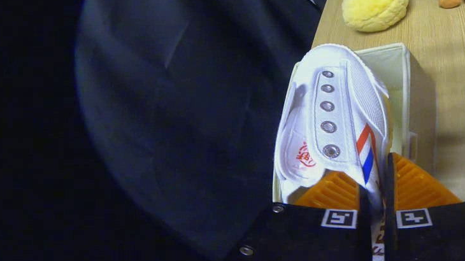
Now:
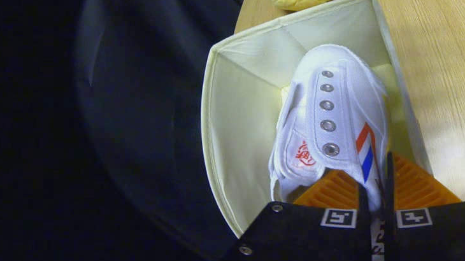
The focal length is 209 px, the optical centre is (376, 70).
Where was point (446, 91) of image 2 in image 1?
out of view
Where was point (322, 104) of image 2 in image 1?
moved
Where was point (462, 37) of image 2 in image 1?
out of view
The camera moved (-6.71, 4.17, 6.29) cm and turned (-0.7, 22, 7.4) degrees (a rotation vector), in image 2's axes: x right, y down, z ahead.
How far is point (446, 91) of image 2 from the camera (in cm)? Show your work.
Match in image 1: out of view, so can't triangulate
Depth ≈ 29.9 cm
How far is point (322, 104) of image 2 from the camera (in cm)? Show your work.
Match in image 1: it moved, so can't triangulate
Depth ≈ 12.2 cm
